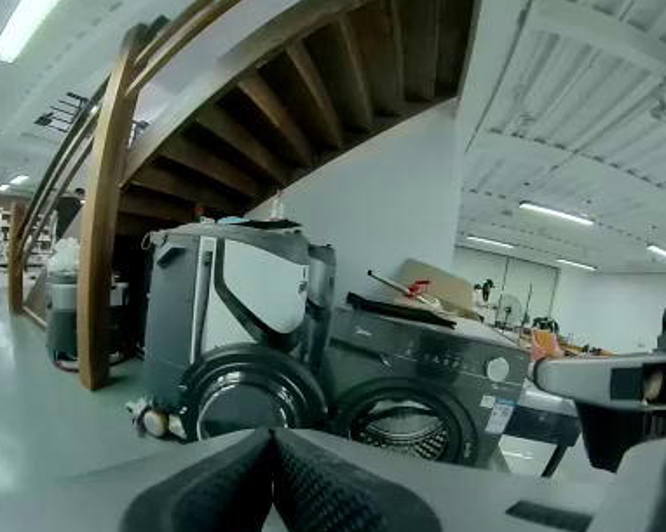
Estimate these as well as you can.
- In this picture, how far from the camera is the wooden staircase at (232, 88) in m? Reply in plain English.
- Roughly 1.185 meters from the viewpoint.
